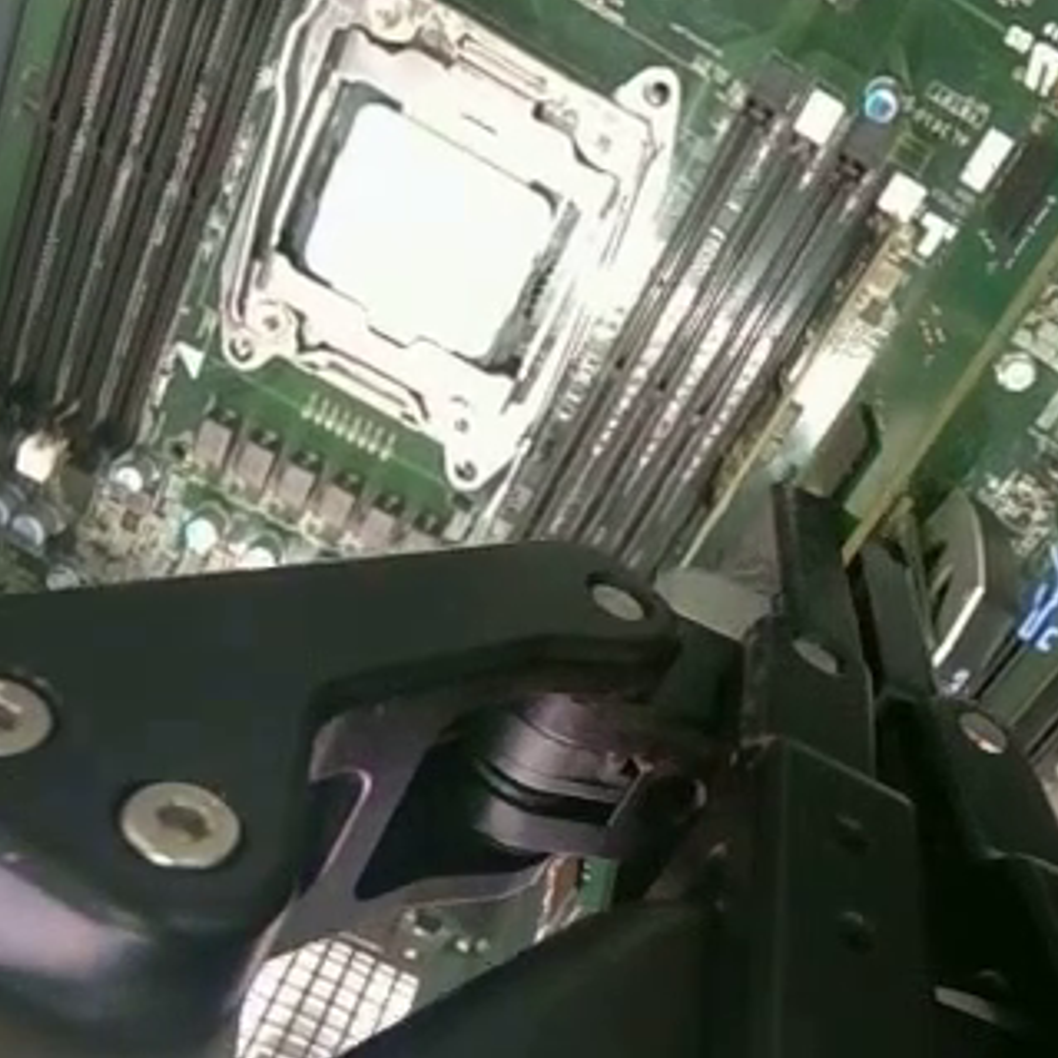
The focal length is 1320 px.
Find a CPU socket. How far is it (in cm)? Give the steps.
Location: (446, 217)
Edge pixels: (273, 110), (605, 310)
Apparent span = sqrt((605 - 273)^2 + (310 - 110)^2) = 388 px
Real span: about 7.7 cm
Distance = focal length * real span / apparent span = 1320 * 7.7 / 388 = 26.2 cm
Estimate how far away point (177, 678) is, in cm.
8.4
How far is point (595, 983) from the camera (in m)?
0.082
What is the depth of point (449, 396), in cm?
28.9
